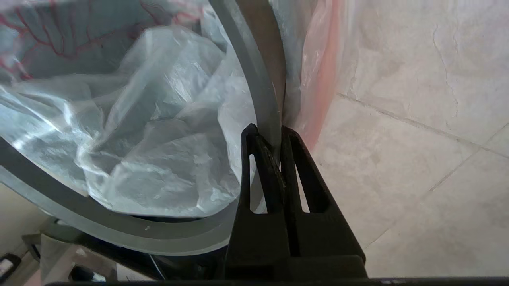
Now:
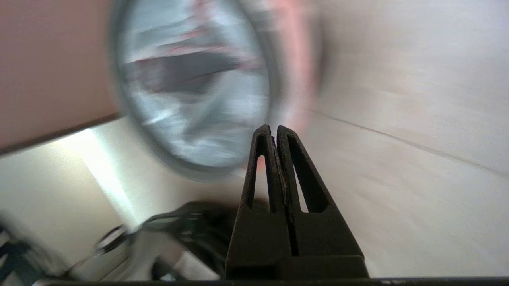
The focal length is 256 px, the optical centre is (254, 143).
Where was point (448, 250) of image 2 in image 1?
[402, 214]
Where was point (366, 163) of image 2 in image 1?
[335, 135]
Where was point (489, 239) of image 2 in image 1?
[441, 204]
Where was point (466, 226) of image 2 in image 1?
[424, 194]
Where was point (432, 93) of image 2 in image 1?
[428, 59]
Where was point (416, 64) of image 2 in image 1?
[419, 19]
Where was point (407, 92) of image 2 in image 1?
[399, 56]
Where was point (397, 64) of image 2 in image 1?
[394, 17]
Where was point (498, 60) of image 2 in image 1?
out of view
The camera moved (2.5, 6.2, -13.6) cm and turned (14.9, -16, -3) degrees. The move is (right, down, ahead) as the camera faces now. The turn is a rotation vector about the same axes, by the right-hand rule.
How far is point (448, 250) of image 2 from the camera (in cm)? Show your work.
In image 1: (402, 214)
Lens distortion: too large to triangulate
Estimated depth: about 48.2 cm
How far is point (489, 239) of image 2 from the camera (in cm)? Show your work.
In image 1: (441, 204)
Lens distortion: too large to triangulate
Estimated depth: about 43.8 cm
